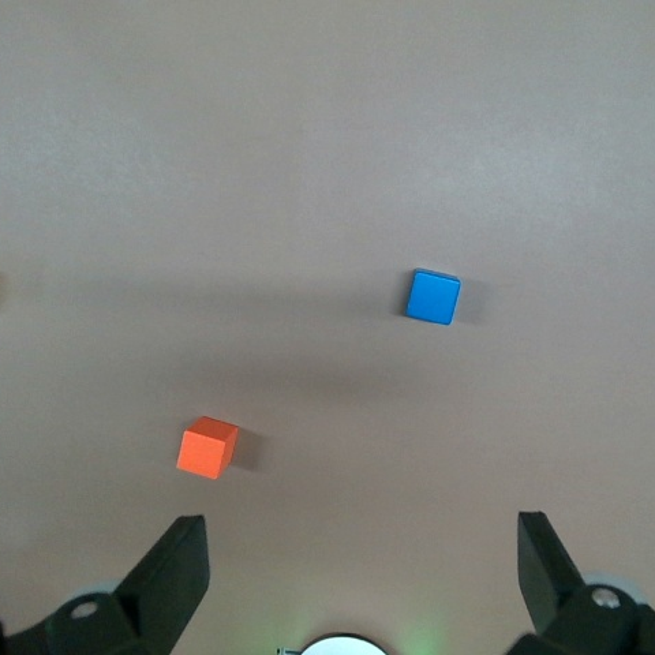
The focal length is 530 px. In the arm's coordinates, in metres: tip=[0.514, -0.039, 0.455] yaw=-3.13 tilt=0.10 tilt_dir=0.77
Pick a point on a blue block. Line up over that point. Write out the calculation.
Blue block: pixel (431, 303)
Where the gripper would land: (410, 315)
Error right in the picture ~ 0.022 m
Error up in the picture ~ 0.013 m
Picture right, in the arm's axes = (cos(yaw), sin(yaw)) = (cos(-3.13), sin(-3.13)) = (-1.000, -0.012)
Picture up, in the arm's axes = (-sin(yaw), cos(yaw)) = (0.012, -1.000)
Move = error right * picture right + error up * picture up = 0.022 * (-1.000, -0.012) + 0.013 * (0.012, -1.000) = (-0.022, -0.013) m
New position = tip + move = (0.514, -0.039) + (-0.022, -0.013) = (0.492, -0.052) m
Distance to move = sqrt((-0.022)**2 + (-0.013)**2) = 0.026 m
Lined up before moving (within 0.02 m)? 0.026 >= 0.02, so no
